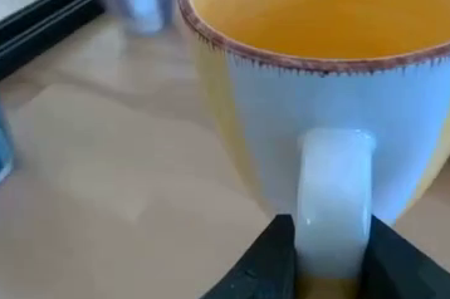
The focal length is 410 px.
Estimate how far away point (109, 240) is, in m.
0.26
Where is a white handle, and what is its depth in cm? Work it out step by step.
Pixel: (332, 219)
Endpoints: (330, 278), (337, 130)
Apparent size = sqrt((337 - 330)**2 + (278 - 130)**2) = 148 px
Actual size ~ 3.3 cm
Depth = focal length * actual size / apparent size = 410 * 3.3 / 148 = 9.1 cm
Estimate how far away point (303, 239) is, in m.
0.09
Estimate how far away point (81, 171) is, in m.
0.31
